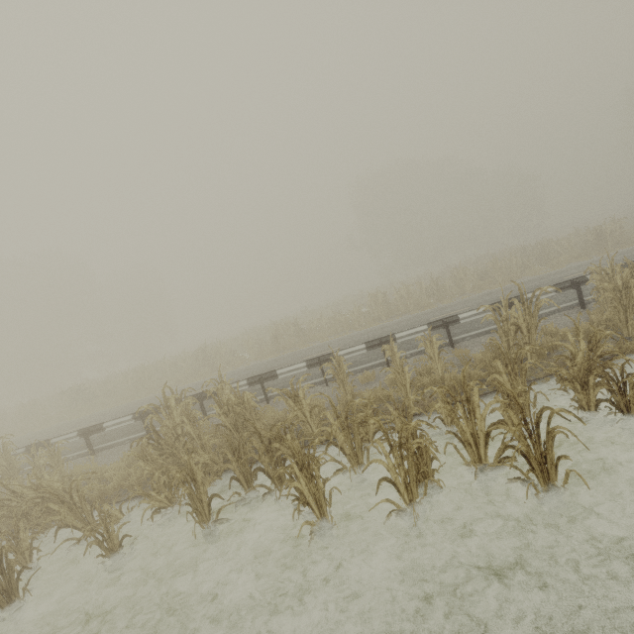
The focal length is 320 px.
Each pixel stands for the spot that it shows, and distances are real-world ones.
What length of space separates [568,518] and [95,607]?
715cm

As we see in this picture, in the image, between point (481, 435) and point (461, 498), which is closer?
point (481, 435)

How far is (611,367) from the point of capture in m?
5.16

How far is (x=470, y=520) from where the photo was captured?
449 centimetres

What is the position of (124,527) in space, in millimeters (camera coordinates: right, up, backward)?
(-3937, -4301, -6477)

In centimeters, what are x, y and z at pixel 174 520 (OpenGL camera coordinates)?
(-283, -405, -630)

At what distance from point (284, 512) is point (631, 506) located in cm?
509

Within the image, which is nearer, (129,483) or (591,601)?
(591,601)

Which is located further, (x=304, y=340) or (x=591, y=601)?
(x=304, y=340)

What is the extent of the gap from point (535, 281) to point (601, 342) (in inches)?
357

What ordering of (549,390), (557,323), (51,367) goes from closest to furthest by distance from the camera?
(549,390) < (557,323) < (51,367)

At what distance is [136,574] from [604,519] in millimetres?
7188

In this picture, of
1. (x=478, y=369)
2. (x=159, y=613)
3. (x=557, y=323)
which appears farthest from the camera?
(x=557, y=323)

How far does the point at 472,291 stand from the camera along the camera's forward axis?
19.4 meters

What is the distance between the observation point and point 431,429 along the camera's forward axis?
21.4 feet

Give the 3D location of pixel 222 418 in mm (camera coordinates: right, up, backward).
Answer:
(-1928, -2070, -6461)

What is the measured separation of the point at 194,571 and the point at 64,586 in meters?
2.80

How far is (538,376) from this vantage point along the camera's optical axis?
22.0 ft

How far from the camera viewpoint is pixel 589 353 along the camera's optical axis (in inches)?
207

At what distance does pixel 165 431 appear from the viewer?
727cm
